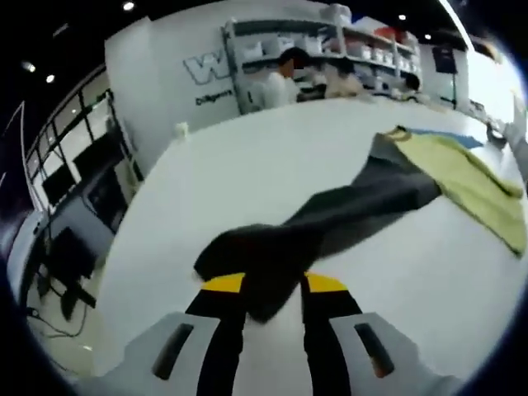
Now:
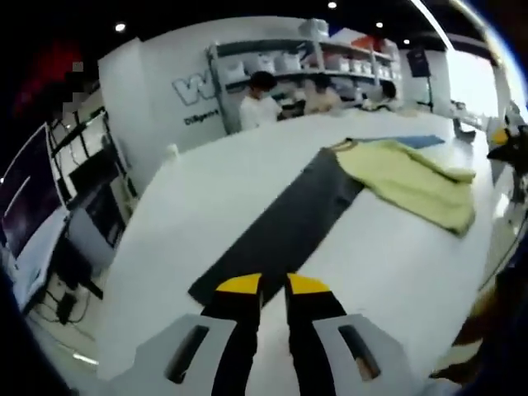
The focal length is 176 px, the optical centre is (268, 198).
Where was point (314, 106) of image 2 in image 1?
[336, 91]
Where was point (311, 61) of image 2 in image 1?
[332, 46]
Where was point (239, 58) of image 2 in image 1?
[258, 38]
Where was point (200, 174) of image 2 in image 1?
[217, 155]
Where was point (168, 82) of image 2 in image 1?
[179, 60]
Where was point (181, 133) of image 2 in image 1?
[191, 113]
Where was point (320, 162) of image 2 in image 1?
[381, 149]
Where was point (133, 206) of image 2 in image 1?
[136, 191]
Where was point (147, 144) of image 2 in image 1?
[155, 125]
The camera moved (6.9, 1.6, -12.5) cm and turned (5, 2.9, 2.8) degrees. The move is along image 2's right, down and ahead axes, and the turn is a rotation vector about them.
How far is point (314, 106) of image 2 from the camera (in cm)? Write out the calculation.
Same point in image 1: (336, 91)
Lens distortion: too large to triangulate
Depth by eye ≈ 189.5 cm
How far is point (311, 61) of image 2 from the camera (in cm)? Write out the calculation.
Same point in image 1: (332, 46)
Lens distortion: too large to triangulate
Depth by eye ≈ 225.2 cm
